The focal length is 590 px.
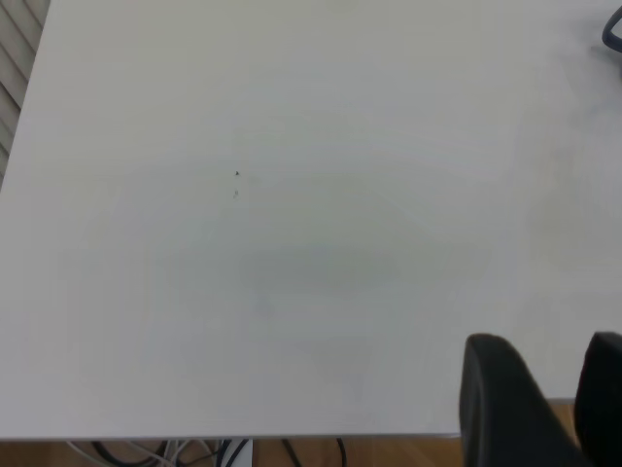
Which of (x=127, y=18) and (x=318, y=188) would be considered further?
(x=127, y=18)

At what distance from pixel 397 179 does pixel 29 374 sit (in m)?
0.34

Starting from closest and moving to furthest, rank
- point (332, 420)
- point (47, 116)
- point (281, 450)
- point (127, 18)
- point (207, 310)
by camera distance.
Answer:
point (332, 420) → point (207, 310) → point (47, 116) → point (127, 18) → point (281, 450)

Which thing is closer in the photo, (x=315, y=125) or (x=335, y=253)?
(x=335, y=253)

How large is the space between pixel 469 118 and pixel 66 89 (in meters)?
0.39

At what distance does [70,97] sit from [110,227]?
155mm

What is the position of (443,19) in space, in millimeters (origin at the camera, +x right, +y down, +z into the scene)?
(130, -228, 620)

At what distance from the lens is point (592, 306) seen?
0.48 m

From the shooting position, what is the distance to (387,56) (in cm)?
60.0

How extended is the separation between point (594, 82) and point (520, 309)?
0.26 metres

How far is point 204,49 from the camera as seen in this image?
1.993ft

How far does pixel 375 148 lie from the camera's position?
0.55m

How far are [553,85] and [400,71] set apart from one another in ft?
0.48

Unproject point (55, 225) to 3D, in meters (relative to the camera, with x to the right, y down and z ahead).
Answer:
(-0.226, -0.013, 0.520)

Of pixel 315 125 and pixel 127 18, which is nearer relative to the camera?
pixel 315 125

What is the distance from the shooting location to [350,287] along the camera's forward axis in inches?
19.20

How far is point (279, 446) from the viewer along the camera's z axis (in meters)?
1.10

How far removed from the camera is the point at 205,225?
0.52 meters

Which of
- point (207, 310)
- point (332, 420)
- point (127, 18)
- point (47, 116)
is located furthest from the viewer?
point (127, 18)

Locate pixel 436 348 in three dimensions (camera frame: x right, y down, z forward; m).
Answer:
(0.092, 0.084, 0.463)

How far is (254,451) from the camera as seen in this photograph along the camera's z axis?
1090 millimetres

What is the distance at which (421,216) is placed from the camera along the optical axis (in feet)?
1.69

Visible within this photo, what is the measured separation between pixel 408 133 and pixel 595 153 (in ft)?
0.55
